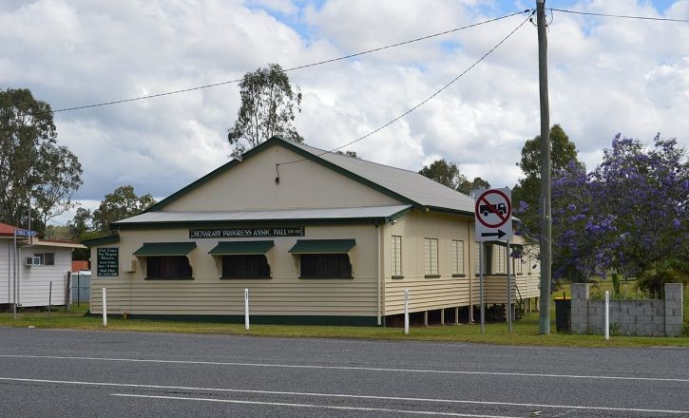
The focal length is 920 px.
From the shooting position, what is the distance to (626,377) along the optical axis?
39.6 ft

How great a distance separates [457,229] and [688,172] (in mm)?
8145

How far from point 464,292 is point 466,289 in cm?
23

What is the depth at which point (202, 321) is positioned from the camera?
91.1 ft

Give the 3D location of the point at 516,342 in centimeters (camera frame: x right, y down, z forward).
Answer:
(339, 263, 1809)

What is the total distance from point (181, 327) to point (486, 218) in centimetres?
888

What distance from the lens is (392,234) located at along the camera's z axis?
88.0 ft

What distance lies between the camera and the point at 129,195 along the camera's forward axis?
76500 millimetres

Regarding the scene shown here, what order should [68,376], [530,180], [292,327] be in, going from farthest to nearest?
[530,180] > [292,327] > [68,376]

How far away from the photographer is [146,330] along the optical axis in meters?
22.7

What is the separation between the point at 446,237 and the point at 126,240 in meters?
10.5

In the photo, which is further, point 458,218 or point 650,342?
point 458,218

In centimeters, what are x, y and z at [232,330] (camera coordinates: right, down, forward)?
(-275, 297, 2256)

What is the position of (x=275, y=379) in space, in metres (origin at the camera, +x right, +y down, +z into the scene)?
(-0.92, 2.25, 12.13)

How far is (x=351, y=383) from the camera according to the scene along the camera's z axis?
11680mm

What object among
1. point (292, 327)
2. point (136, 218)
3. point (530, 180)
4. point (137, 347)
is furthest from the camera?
point (530, 180)

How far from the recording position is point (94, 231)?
2901 inches

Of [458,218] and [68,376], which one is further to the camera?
[458,218]

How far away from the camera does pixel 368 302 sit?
2608 cm

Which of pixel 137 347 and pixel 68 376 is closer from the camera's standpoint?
pixel 68 376

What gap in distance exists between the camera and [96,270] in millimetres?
29625

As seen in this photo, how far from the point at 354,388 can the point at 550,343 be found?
7757mm

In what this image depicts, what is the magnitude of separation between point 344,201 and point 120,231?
7263 millimetres
